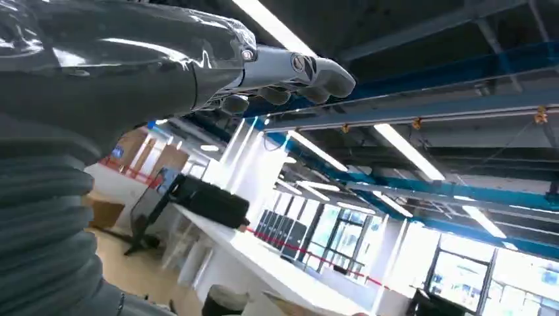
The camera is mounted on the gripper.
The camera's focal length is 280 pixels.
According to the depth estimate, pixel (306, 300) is 38.9cm from the camera.
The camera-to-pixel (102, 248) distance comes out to 109.3cm.
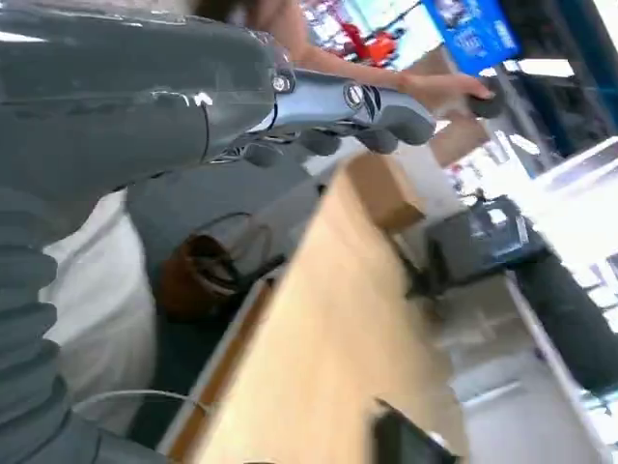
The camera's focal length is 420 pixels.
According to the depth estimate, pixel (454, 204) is 154.2cm from the camera.
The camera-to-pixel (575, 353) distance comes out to 81.2cm.
